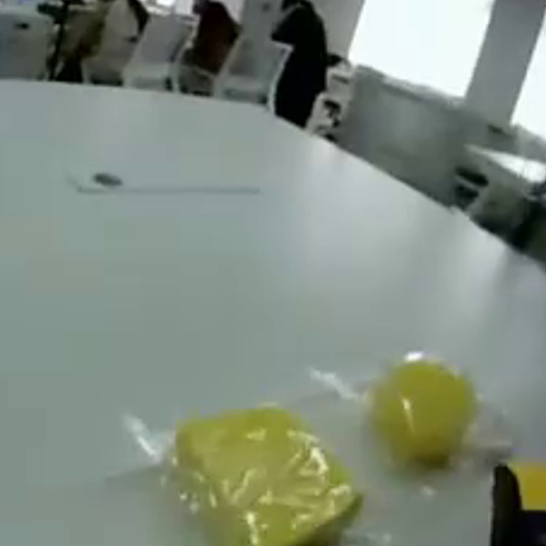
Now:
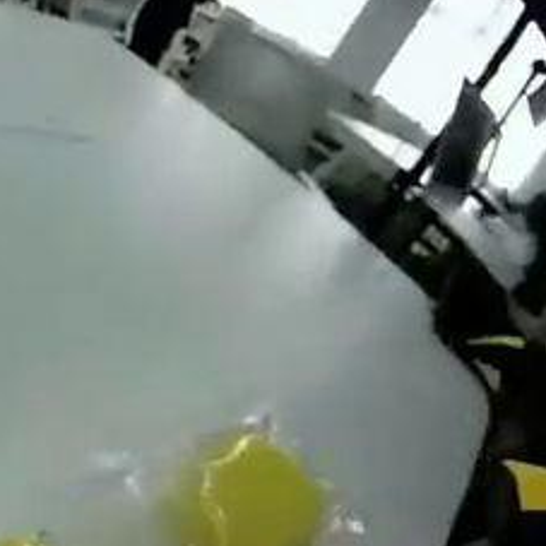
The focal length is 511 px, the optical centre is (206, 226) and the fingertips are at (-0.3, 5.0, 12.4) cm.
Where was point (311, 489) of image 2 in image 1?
[465, 389]
